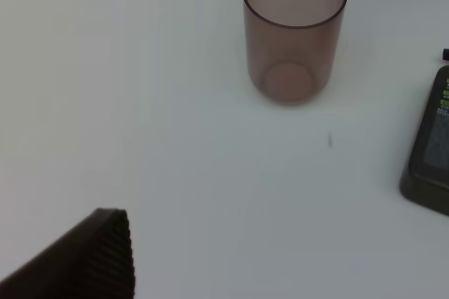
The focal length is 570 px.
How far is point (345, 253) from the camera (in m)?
0.375
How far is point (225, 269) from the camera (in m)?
0.365
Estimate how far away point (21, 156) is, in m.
0.401
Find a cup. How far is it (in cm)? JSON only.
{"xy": [294, 30], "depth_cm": 35.4}
